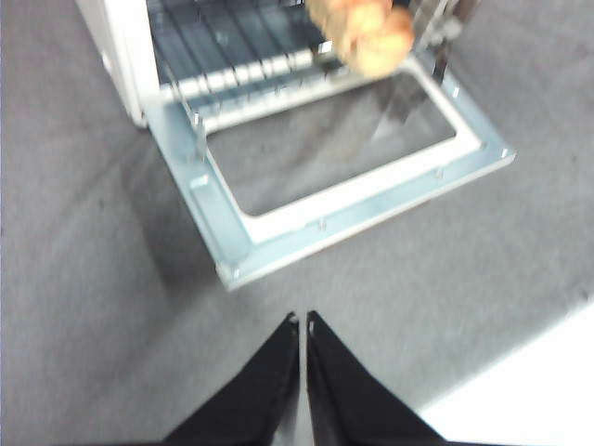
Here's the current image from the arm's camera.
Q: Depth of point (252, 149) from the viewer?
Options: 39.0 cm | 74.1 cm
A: 39.0 cm
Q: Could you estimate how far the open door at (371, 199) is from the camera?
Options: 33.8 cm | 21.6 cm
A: 33.8 cm
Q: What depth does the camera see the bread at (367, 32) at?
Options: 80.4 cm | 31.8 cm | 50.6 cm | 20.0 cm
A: 31.8 cm
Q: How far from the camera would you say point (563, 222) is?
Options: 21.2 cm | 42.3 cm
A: 42.3 cm
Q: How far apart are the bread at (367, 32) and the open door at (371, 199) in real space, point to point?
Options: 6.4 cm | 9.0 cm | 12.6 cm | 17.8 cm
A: 12.6 cm
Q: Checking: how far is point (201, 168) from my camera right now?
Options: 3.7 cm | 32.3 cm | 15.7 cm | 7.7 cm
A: 32.3 cm
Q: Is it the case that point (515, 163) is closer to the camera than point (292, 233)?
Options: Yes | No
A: No
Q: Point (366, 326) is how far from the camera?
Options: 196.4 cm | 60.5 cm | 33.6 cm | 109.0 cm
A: 33.6 cm
